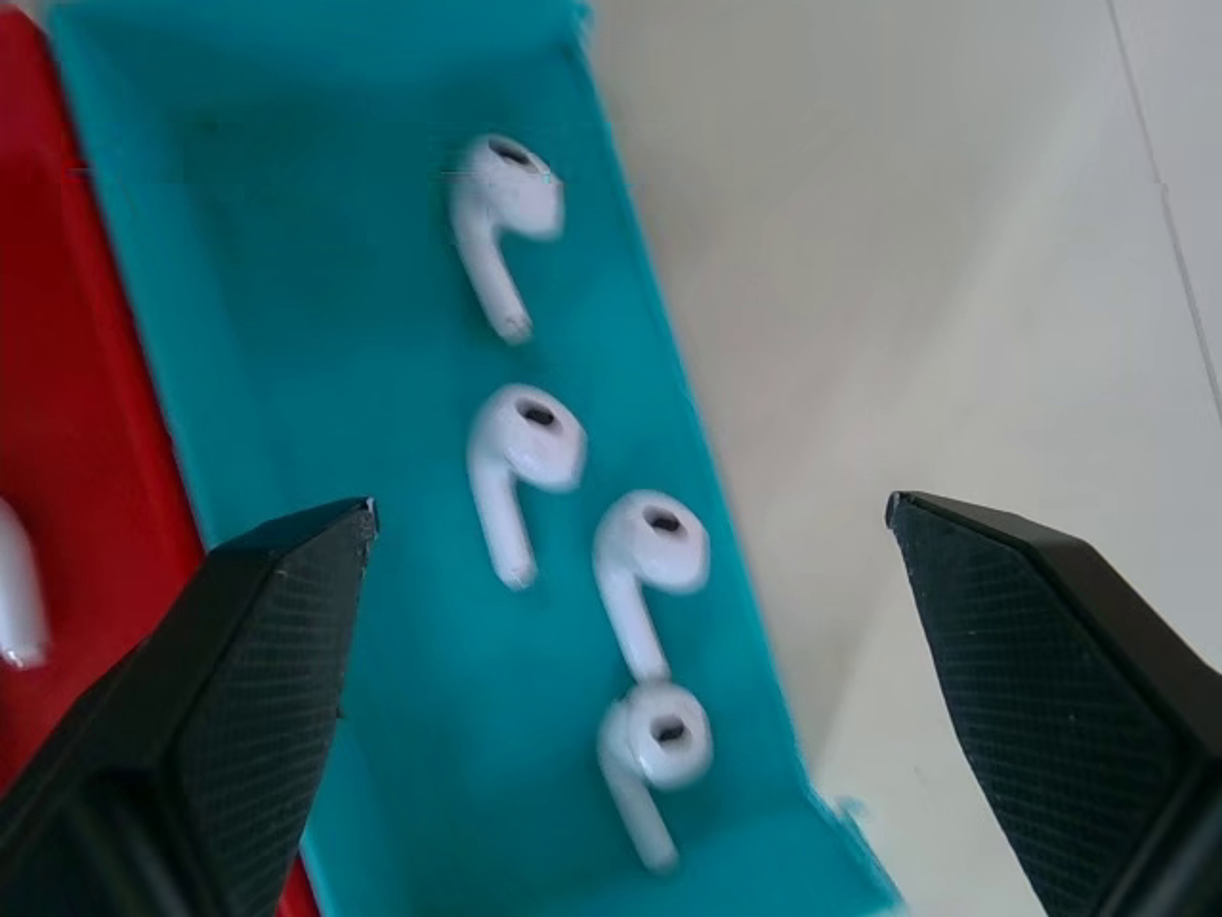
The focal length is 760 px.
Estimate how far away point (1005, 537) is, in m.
0.08
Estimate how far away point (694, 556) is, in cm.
14.2
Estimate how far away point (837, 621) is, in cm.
16.8
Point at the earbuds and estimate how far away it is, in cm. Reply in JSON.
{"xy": [526, 449], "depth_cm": 13.8}
